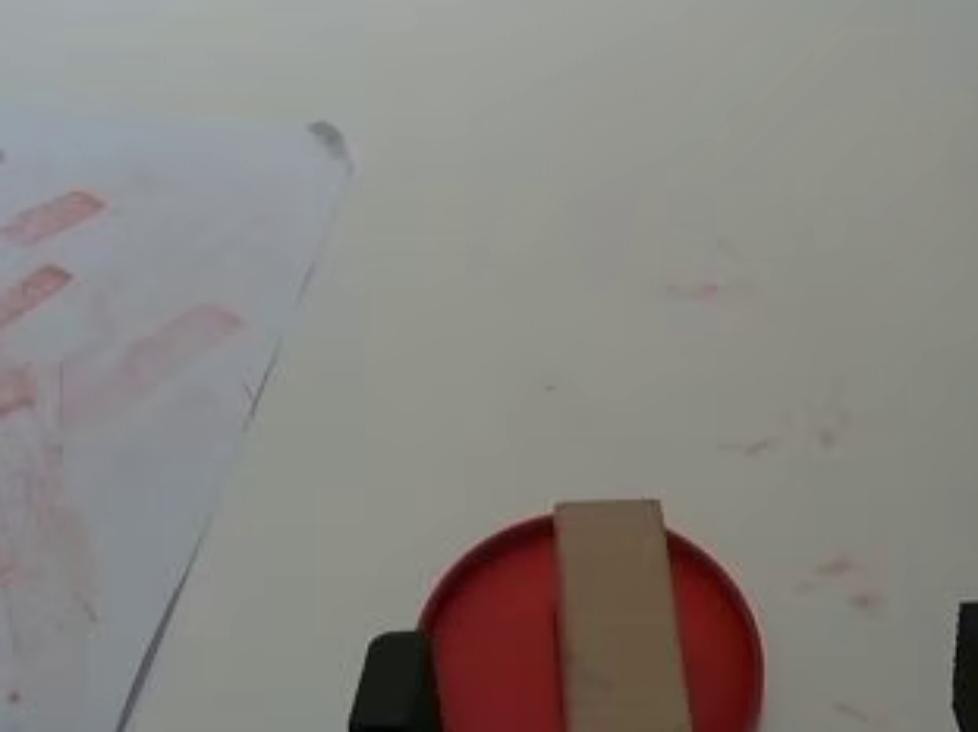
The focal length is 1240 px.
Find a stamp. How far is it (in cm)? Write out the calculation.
Position in the image: (611, 655)
Edges: (564, 671), (684, 665)
Apparent span = sqrt((684 - 564)^2 + (671 - 665)^2) = 120 px
Real span ≈ 1.9 cm
Distance from the camera = focal length * real span / apparent span = 1240 * 1.9 / 120 = 19.6 cm
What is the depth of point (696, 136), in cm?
35.1
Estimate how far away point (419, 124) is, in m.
0.348
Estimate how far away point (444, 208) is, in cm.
32.7
